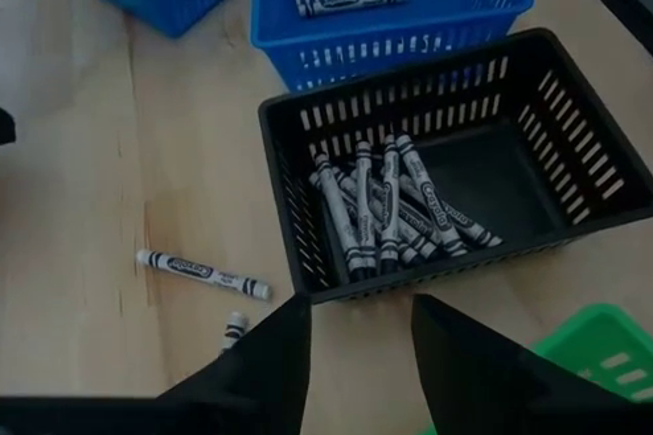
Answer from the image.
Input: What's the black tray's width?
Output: 15.5 centimetres
